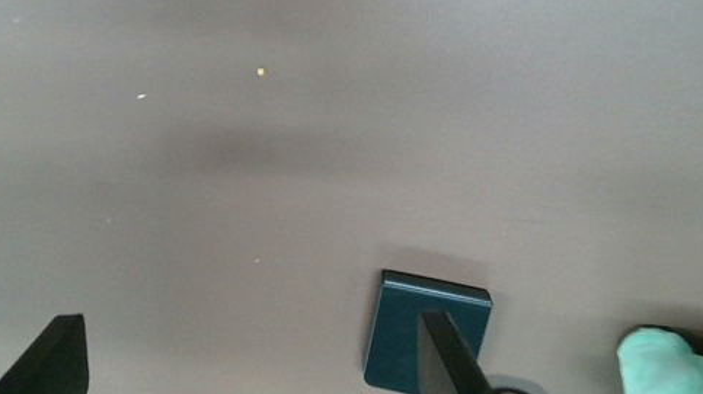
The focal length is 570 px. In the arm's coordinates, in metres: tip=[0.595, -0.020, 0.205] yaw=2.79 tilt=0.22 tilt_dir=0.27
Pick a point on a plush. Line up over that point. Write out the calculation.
Plush: at (702, 391)
Going straight down, the gripper lands at: (328, 134)
Offset right in the image ≈ 0.208 m
Offset up in the image ≈ -0.121 m
Image right, in the arm's axes = (cos(yaw), sin(yaw)) = (cos(2.79), sin(2.79)) = (-0.939, 0.344)
Image up, in the arm's axes = (-sin(yaw), cos(yaw)) = (-0.344, -0.939)
Move = offset right × image right + offset up × image up = 0.208 × (-0.939, 0.344) + (-0.121) × (-0.344, -0.939) = (-0.154, 0.185) m
New position = tip + move = (0.595, -0.020) + (-0.154, 0.185) = (0.441, 0.165) m
Length of the move = √((-0.154)² + 0.185²) = 0.241 m
Lined up to begin with (within 0.02 m)? 0.241 ≥ 0.02, so no
